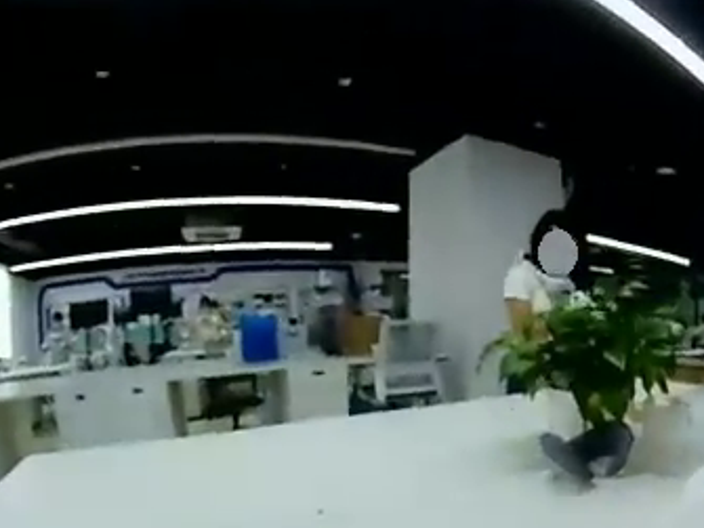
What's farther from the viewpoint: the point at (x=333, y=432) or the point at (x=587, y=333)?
The point at (x=333, y=432) sits farther back.
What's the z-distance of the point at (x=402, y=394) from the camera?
It's 9.4 ft away.
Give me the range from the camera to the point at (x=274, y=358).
Roughly 10.2 ft.
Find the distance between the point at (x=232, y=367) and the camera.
The point at (x=232, y=367) sits about 9.2 ft away.
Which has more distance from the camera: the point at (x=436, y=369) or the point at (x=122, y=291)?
The point at (x=122, y=291) is further.
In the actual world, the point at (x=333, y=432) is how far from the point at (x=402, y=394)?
About 6.4 ft, straight-line.
